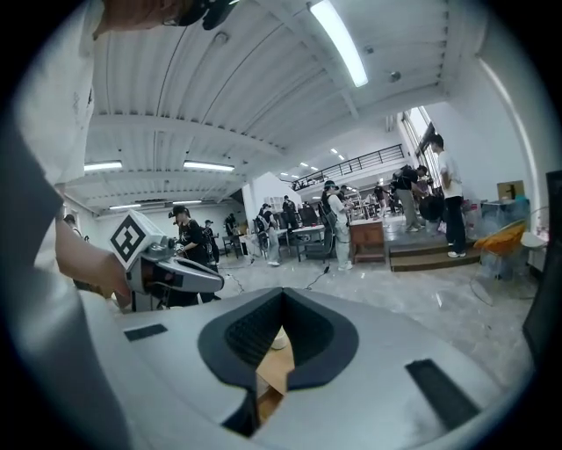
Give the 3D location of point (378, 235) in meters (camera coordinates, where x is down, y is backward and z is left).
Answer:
(0.328, -2.058, -1.819)

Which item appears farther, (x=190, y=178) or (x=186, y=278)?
(x=190, y=178)

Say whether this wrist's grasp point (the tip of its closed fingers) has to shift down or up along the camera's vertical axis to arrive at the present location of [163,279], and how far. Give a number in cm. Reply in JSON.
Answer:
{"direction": "down", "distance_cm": 3.9}

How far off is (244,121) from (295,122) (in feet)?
3.556

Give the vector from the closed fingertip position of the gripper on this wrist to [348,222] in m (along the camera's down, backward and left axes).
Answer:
(0.032, -2.097, -1.261)

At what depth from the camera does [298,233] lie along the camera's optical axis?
10.684ft

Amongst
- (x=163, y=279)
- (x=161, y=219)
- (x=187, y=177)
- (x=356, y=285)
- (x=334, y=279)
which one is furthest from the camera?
(x=161, y=219)

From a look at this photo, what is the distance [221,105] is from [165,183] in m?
3.271

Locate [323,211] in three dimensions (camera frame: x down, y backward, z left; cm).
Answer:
(-12.1, -228.8, -80.9)

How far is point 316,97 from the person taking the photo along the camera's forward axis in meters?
1.797

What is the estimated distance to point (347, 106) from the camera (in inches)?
79.15

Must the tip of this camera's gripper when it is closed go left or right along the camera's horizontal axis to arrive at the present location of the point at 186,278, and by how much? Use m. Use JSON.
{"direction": "left", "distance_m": 0.133}

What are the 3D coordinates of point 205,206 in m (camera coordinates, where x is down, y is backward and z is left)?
(-0.454, -4.979, 2.979)

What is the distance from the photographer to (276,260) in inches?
138.82

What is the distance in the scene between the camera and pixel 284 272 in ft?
9.414

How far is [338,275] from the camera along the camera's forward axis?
2122mm

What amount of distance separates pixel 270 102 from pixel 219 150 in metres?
1.753

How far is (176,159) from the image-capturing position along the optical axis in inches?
102.83

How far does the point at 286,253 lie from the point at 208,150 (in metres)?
3.731

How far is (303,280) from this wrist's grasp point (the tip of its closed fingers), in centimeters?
247.1

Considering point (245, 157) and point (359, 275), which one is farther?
point (245, 157)

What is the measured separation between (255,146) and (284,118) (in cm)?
90.4

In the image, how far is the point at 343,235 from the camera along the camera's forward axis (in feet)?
7.245

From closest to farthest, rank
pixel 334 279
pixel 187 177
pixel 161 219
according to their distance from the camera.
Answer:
pixel 334 279 < pixel 187 177 < pixel 161 219

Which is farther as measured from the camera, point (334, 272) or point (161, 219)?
point (161, 219)

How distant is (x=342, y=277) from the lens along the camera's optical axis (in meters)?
2.022

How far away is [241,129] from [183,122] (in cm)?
113.8
